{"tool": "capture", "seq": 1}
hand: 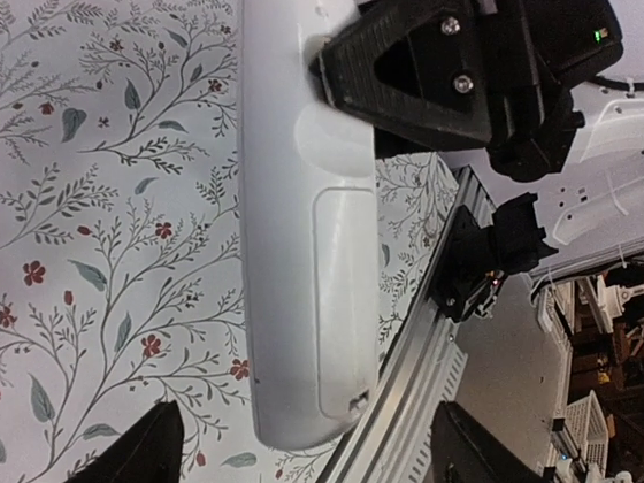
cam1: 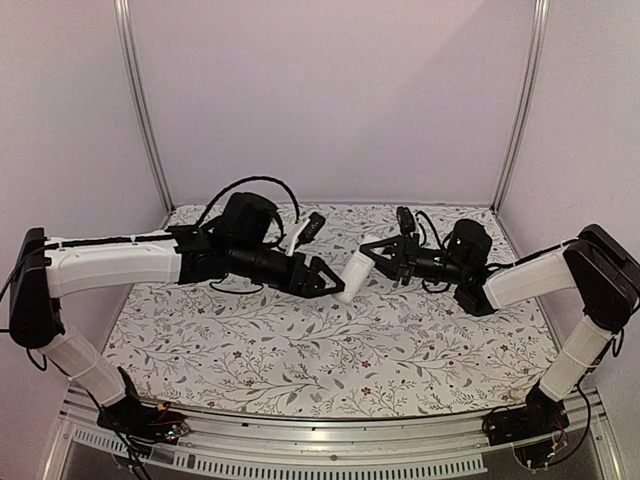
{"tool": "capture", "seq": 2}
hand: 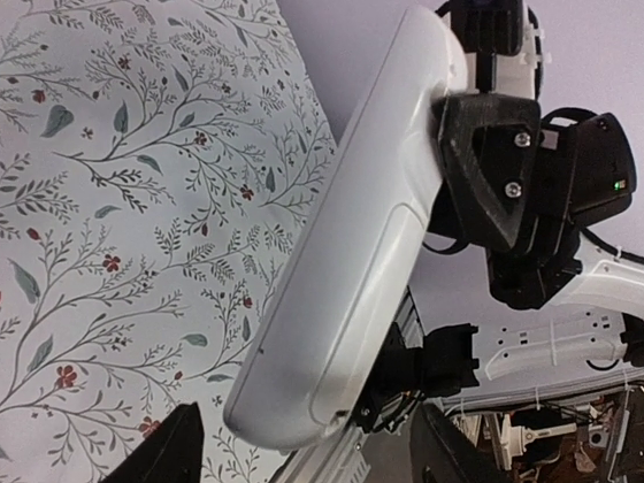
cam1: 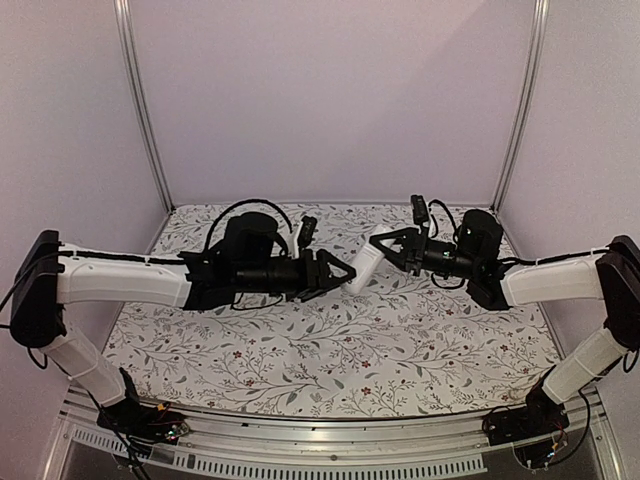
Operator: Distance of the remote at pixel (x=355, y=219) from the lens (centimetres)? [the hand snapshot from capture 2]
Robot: Somewhere near 9.3 centimetres.
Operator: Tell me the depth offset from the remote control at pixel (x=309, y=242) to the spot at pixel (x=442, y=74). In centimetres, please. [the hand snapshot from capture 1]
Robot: About 3.4 centimetres further away.
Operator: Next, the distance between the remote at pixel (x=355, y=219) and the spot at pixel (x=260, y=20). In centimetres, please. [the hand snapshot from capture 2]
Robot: roughly 54.8 centimetres
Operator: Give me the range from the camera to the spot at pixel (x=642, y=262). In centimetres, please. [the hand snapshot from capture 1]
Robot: The spot at pixel (x=642, y=262) sits about 57.5 centimetres away.
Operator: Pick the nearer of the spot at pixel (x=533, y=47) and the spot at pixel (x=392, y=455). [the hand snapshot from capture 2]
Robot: The nearer one is the spot at pixel (x=533, y=47).
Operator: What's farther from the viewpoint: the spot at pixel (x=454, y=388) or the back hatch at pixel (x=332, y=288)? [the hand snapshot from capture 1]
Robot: Farther: the spot at pixel (x=454, y=388)
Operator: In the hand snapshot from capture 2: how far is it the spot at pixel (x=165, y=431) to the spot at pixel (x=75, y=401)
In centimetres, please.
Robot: It comes to 18.5 centimetres.
